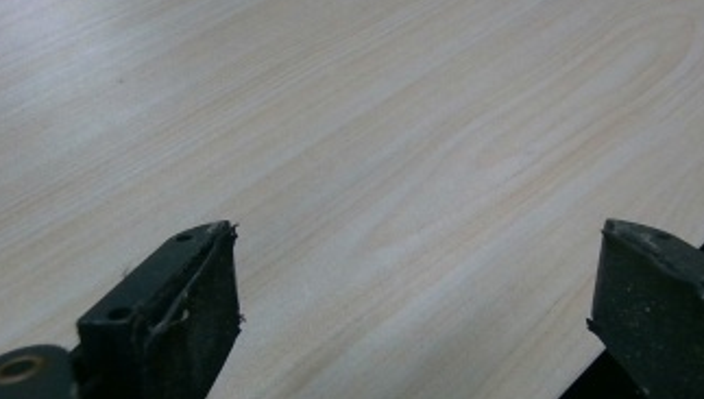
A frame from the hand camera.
distant one of the point at (x=607, y=363), the point at (x=1, y=29)	point at (x=1, y=29)
the point at (x=188, y=118) vs the point at (x=29, y=35) nearer camera	point at (x=188, y=118)
measured depth of the point at (x=576, y=310) (centimeters)	12.7
range to the point at (x=46, y=321) (centimeters)	14.0
